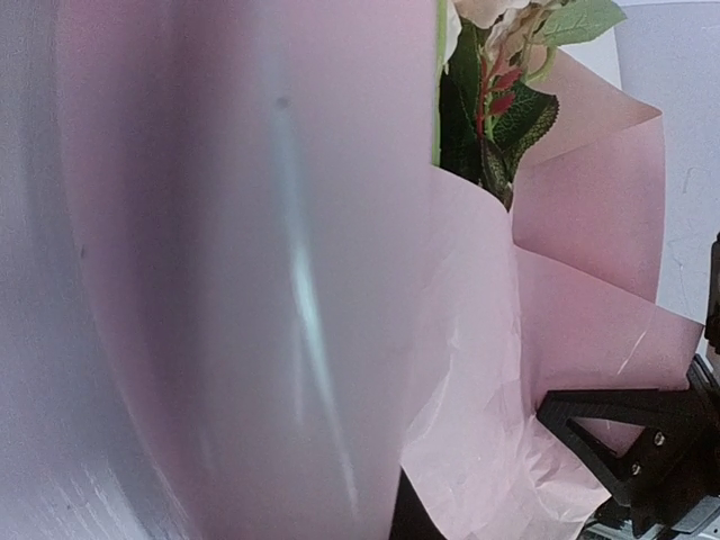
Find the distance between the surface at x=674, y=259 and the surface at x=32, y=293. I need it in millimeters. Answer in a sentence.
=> The distance from the surface at x=674, y=259 to the surface at x=32, y=293 is 736 mm.
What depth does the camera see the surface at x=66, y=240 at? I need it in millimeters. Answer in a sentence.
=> In camera coordinates, the surface at x=66, y=240 has a depth of 69 mm.
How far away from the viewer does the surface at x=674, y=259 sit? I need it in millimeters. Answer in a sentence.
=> From the lens, the surface at x=674, y=259 is about 478 mm away.
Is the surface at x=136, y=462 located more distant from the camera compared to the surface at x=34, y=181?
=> Yes
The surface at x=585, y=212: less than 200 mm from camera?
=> Yes
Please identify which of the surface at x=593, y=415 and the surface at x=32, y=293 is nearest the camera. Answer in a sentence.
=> Of the surface at x=593, y=415 and the surface at x=32, y=293, nearest the camera position is the surface at x=32, y=293.
